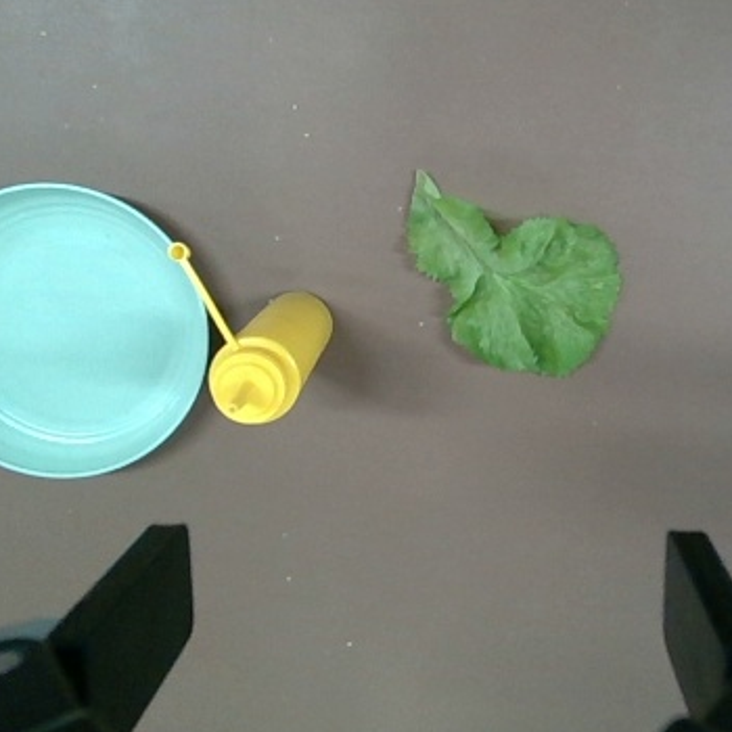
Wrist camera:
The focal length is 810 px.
Moving sideways at a steady speed, the green lettuce leaf would exit the picture slowest by heading which way, left or right?
A) left B) right
A) left
If the yellow squeeze bottle at (262, 367) were nudged slightly to the right in the image, would the gap between it and the green lettuce leaf in the photo shrink?
A) yes B) no
A) yes
